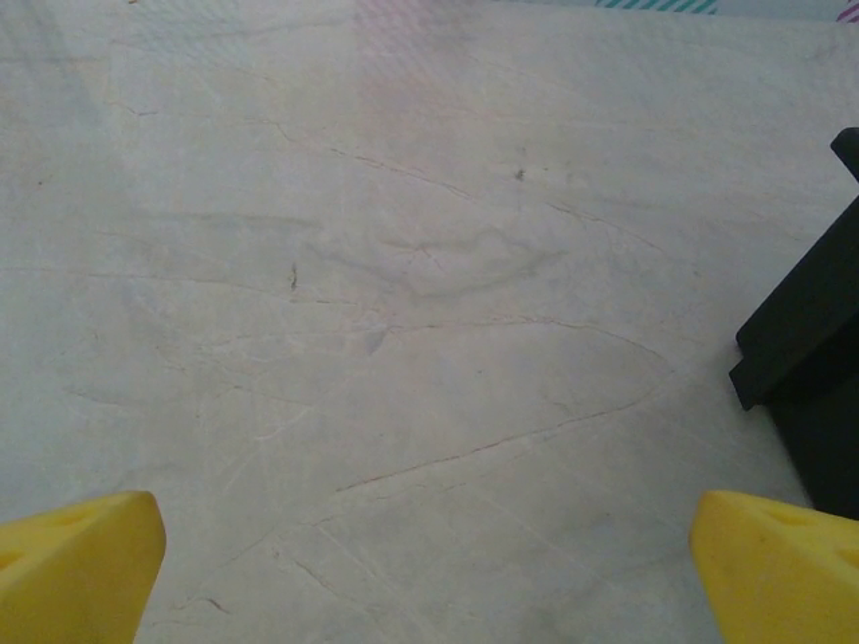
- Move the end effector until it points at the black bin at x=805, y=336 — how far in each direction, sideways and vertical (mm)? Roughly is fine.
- right: 109 millimetres, up: 4 millimetres
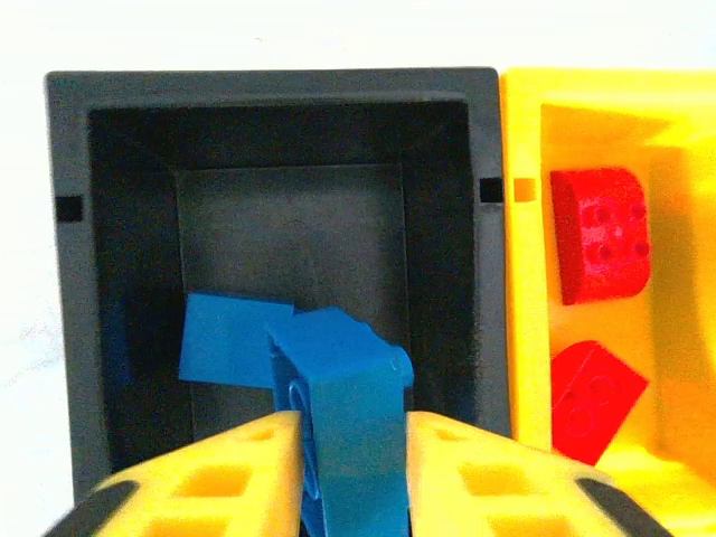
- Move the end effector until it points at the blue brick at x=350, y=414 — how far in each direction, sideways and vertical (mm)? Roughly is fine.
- left: 1 millimetre, up: 11 millimetres
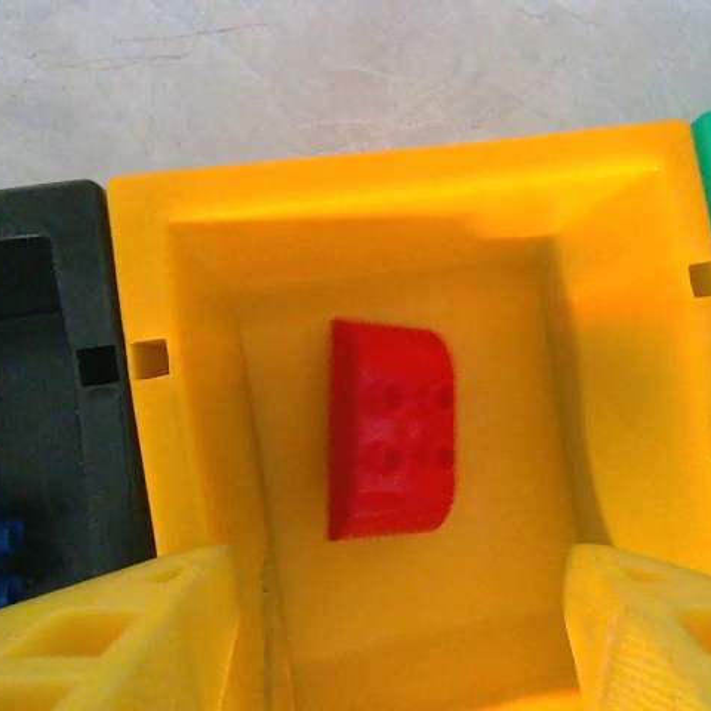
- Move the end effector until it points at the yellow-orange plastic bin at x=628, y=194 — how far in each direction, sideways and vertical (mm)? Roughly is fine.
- right: 52 millimetres, up: 48 millimetres
